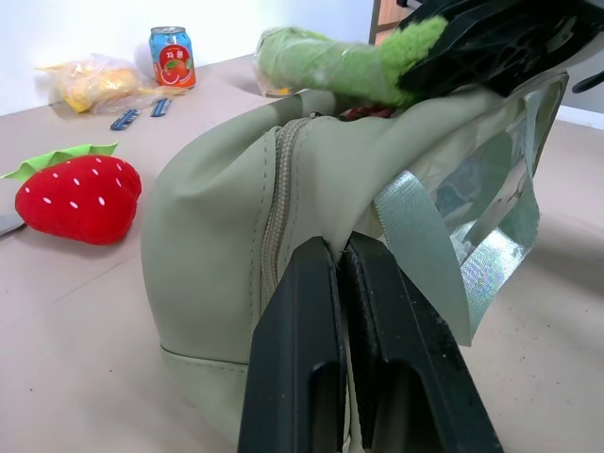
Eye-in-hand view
Judging by eye, the zipper at 276,217 is 118 mm from the camera.
Judging by eye, the point at 570,389 is 213 mm from the camera.
Judging by eye, the point at 125,245 is 296 mm from the camera.
